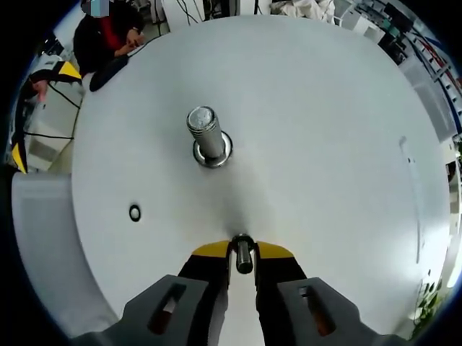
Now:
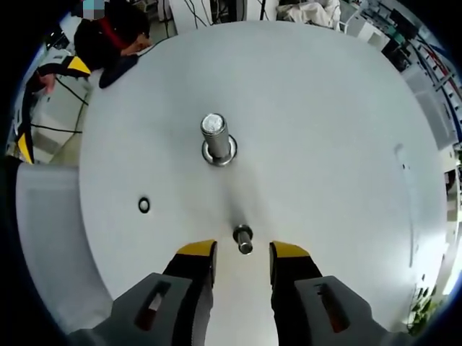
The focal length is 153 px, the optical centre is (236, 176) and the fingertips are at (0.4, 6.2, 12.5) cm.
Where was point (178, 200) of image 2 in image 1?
[170, 206]
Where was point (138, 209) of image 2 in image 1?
[129, 217]
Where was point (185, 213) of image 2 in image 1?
[179, 221]
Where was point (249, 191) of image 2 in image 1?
[247, 194]
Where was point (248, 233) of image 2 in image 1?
[249, 242]
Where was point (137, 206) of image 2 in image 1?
[128, 214]
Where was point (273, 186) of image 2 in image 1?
[274, 187]
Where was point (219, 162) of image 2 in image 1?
[212, 163]
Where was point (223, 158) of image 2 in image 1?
[217, 158]
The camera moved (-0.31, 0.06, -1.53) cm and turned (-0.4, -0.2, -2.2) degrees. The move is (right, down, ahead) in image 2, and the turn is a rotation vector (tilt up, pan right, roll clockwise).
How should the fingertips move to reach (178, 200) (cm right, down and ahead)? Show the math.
Same point in image 1: (170, 206)
Lens distortion: small
With the camera's turn undone = (170, 206) rotated by (0.4, 0.2, 2.2) degrees = (170, 202)
Disparity in x = 170 - 178 = -8 px, too small to triangulate
Depth ≈ 16.1 cm
Right of the camera ≈ -6.4 cm
Down from the camera ≈ 2.6 cm
From the fingertips = (right, down, depth) - fingertips = (-6.4, 2.6, 16.1) - (0.4, 6.2, 12.5) = (-6.8, -3.6, 3.6) cm
Is that point where the fingertips would close? no
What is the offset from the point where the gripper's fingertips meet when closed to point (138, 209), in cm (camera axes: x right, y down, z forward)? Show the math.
Same point in image 1: (129, 217)
Lens distortion: too large to triangulate
Depth ≈ 15.9 cm
Right of the camera ≈ -12.0 cm
Down from the camera ≈ 4.1 cm
From the fingertips = (right, down, depth) - fingertips = (-12.0, 4.1, 15.9) - (0.4, 6.2, 12.5) = (-12.4, -2.1, 3.4) cm
Is that point where the fingertips would close? no
